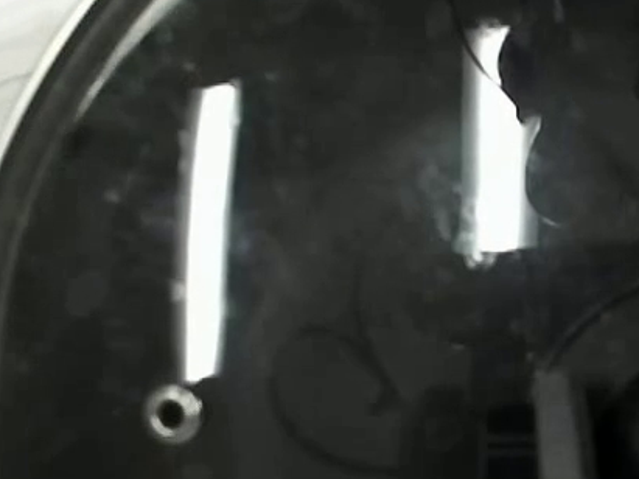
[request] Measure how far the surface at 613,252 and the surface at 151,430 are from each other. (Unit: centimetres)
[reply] 9.3
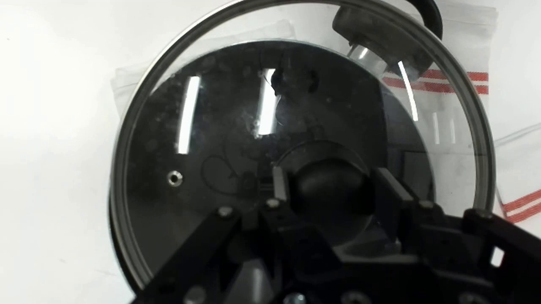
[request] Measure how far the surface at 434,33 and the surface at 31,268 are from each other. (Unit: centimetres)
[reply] 44.7
